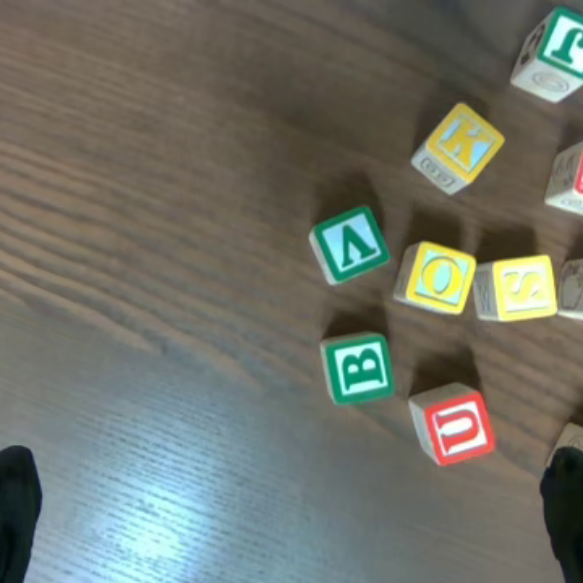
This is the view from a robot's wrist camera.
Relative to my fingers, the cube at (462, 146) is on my right.
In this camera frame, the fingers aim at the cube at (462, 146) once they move up.
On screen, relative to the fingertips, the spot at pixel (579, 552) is lower.
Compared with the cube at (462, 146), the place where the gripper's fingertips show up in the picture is lower.
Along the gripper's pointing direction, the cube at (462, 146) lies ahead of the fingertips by 20 centimetres.
